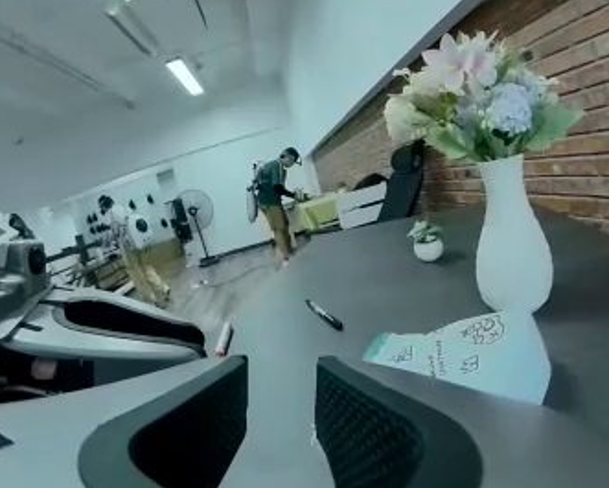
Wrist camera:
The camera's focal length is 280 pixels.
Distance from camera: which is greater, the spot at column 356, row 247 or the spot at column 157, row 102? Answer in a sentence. The spot at column 157, row 102 is more distant.
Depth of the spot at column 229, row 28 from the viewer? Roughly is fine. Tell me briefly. Somewhere near 288 cm.
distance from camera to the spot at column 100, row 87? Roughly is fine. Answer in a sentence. It's roughly 331 cm from the lens.
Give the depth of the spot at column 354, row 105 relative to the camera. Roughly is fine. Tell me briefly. 187 cm, roughly.
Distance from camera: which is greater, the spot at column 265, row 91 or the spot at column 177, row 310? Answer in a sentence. It's the spot at column 265, row 91.
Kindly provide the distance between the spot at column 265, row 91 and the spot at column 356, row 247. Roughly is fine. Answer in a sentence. The distance is about 482 cm.
